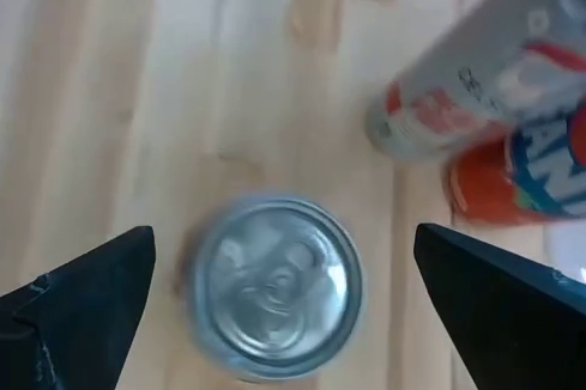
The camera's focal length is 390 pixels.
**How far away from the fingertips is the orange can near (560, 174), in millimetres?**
157

